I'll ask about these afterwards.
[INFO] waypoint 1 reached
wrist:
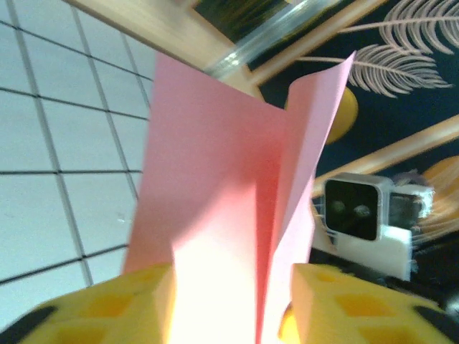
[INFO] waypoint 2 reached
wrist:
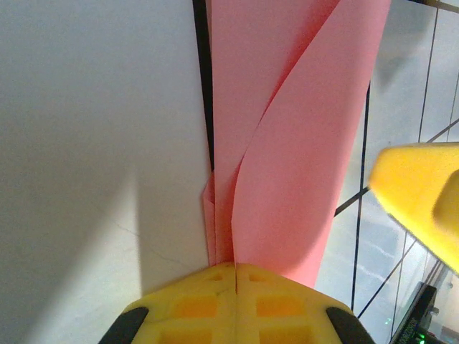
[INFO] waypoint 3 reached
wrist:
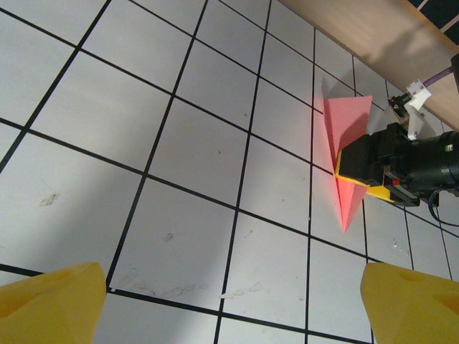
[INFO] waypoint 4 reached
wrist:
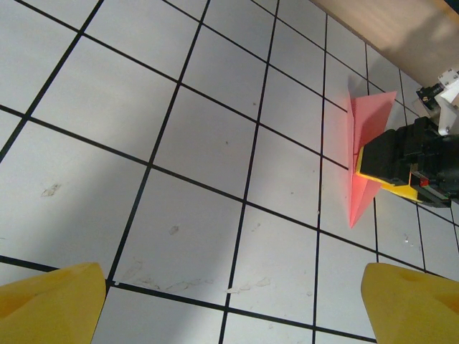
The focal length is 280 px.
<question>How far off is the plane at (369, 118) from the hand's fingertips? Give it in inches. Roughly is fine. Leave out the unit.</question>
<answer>15</answer>
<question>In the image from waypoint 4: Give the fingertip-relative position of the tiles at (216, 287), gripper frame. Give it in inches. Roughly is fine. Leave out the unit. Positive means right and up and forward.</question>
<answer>(0, -5, 4)</answer>
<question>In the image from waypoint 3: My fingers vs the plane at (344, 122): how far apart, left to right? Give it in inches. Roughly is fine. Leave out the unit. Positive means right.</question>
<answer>6</answer>
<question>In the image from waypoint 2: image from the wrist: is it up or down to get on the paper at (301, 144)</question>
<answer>up</answer>
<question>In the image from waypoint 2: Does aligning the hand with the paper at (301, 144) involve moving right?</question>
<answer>yes</answer>
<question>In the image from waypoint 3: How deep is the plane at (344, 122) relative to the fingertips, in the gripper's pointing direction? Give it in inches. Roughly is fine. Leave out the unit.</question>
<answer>13</answer>
